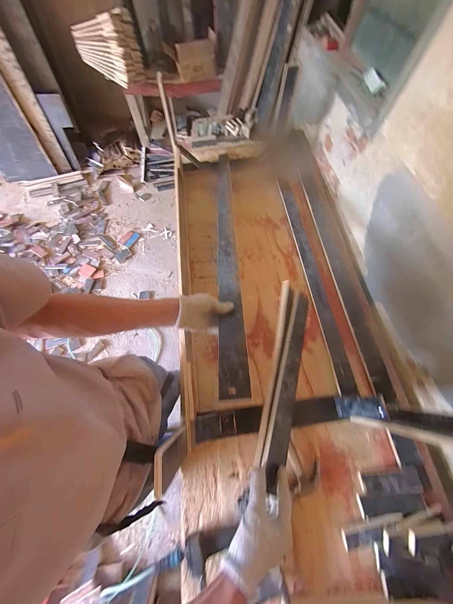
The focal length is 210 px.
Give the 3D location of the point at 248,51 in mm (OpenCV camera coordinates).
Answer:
(165, -1914, 1580)

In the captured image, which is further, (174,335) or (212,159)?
(174,335)

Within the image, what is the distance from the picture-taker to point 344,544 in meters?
0.567

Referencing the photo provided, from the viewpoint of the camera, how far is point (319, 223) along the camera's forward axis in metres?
1.046

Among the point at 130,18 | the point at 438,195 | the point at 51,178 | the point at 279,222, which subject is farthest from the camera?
the point at 51,178

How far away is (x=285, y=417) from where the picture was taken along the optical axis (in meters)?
0.470

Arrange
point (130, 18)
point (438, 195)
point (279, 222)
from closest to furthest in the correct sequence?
point (438, 195)
point (279, 222)
point (130, 18)

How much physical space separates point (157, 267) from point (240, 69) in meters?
1.682

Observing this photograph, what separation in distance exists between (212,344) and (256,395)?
0.248m

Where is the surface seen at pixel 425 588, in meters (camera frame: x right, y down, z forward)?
(0.509, 0.731, 0.528)

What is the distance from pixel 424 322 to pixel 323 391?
424 mm

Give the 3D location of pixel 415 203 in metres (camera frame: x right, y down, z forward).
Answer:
(0.608, -0.318, 0.665)

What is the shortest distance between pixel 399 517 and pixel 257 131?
6.077 feet

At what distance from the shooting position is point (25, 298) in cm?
25.0

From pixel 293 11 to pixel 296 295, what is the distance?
1.712 m

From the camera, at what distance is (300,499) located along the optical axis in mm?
636

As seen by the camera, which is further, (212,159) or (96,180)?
(96,180)

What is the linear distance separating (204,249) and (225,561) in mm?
966

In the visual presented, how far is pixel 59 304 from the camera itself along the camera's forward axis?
365 mm

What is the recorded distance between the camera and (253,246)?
996 mm

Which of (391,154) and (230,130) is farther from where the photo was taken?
(230,130)

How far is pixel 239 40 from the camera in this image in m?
1.528

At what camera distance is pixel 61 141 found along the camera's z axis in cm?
192.8
